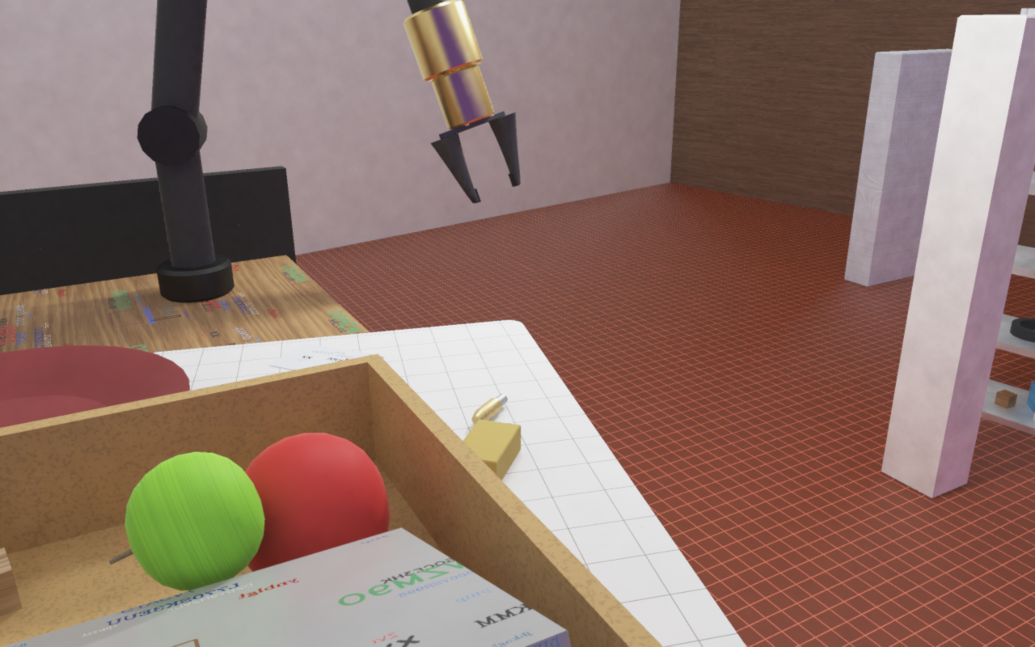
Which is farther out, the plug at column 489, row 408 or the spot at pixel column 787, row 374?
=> The spot at pixel column 787, row 374
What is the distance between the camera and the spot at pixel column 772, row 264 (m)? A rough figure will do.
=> ~3.2 m
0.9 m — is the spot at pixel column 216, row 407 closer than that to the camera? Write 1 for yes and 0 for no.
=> 1
